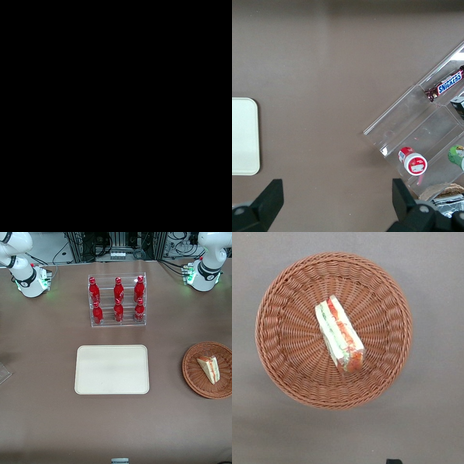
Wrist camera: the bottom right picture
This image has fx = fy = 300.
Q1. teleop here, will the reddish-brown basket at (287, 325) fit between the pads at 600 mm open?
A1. yep

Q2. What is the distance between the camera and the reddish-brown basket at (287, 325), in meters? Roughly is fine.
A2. I'd say 0.61 m.

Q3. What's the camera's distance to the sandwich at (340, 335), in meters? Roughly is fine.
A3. That's 0.51 m.

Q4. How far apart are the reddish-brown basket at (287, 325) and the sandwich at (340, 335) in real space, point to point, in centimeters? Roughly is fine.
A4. About 15 cm, straight-line.

